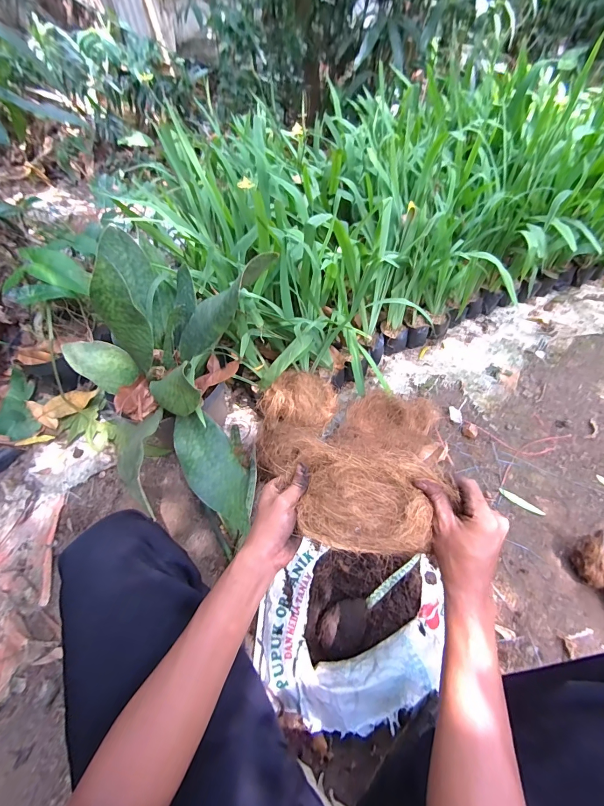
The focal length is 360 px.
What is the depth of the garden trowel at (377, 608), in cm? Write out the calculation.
Opposite edges: (337, 552), (337, 661)
Actual size ≈ 20.3 cm
Size in the image = 661 − 552 = 109 px
Depth = focal length × actual size ÷ size in the image = 360 × 20.3 ÷ 109 = 67.0 cm
